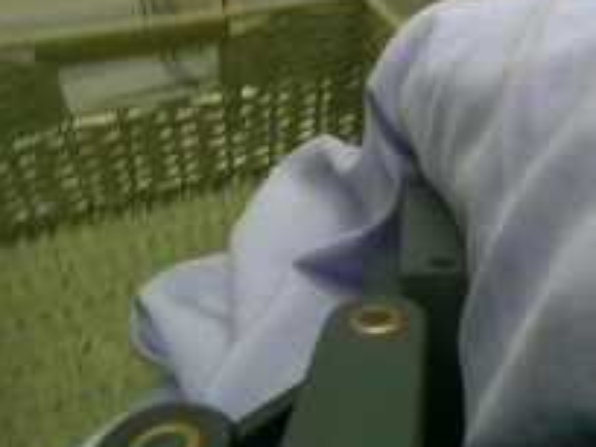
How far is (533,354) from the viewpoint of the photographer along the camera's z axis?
0.213 ft

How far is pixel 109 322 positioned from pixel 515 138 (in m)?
0.296

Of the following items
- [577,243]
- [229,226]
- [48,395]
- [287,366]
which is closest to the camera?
[577,243]

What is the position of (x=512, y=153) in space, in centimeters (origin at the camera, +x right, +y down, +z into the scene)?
(2.8, -0.9, 7.9)

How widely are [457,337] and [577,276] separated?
0.088ft

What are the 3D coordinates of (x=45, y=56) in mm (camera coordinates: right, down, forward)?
(-116, -79, 321)

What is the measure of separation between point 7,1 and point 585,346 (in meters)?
1.475

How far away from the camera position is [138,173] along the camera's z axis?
0.385 meters

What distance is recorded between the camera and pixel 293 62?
0.372 metres

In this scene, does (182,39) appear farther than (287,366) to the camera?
Yes

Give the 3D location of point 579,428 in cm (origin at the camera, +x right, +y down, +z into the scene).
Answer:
(2.8, 2.0, 6.0)

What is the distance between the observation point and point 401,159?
0.390ft

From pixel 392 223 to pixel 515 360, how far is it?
2.11 inches

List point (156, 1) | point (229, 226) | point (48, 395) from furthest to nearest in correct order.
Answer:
point (156, 1)
point (229, 226)
point (48, 395)

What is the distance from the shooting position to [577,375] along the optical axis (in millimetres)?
60

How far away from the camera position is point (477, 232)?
0.275 feet

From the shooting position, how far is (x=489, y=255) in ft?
0.250

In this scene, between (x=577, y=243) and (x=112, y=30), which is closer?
(x=577, y=243)

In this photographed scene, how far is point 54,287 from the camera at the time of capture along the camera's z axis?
0.358 meters

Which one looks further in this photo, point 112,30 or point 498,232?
point 112,30

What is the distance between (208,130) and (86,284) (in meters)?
0.106

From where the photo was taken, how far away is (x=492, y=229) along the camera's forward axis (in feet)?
0.265

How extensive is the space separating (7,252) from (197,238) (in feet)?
0.318
